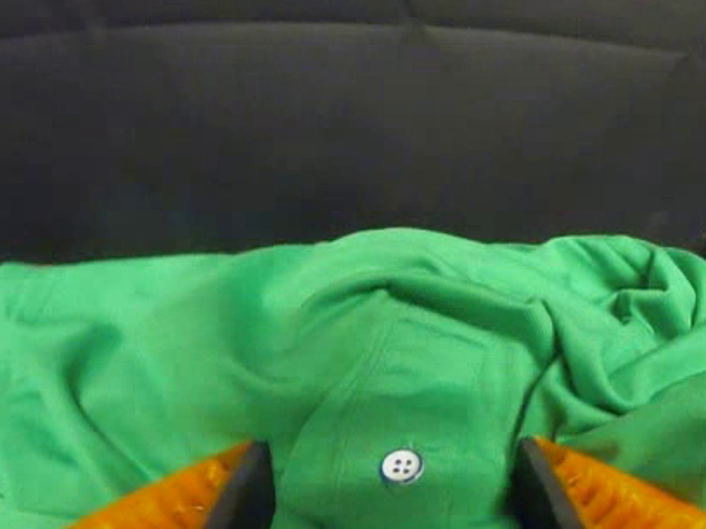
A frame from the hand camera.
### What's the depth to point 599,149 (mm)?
586 millimeters

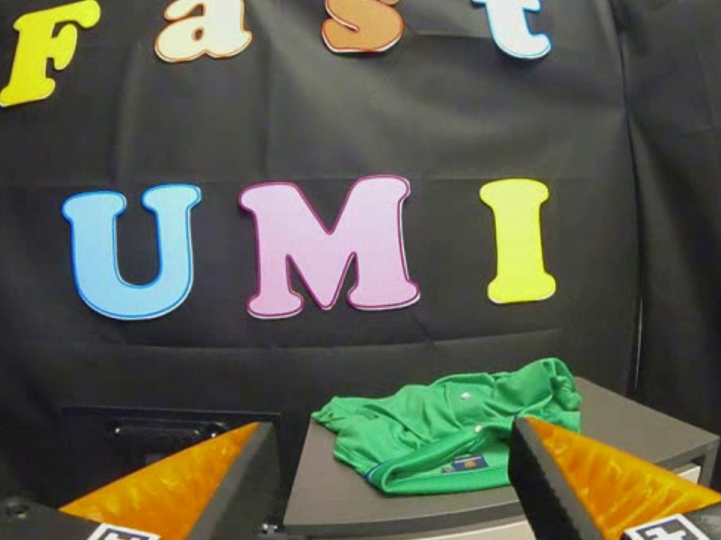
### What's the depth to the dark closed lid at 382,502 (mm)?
360 millimeters

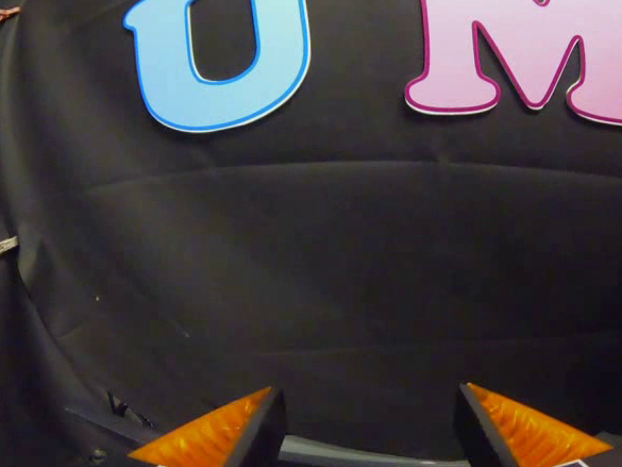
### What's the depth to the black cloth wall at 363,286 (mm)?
480 millimeters

